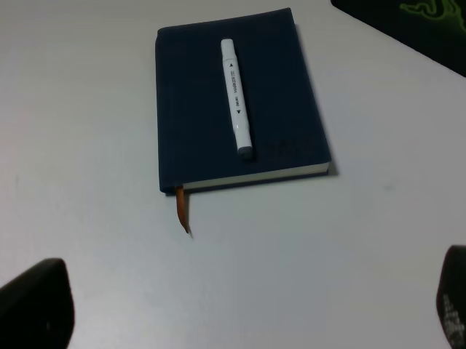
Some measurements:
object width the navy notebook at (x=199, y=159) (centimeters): 15
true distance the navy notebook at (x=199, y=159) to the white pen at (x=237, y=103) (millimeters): 65
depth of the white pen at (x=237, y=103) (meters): 0.42
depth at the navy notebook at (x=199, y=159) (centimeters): 40
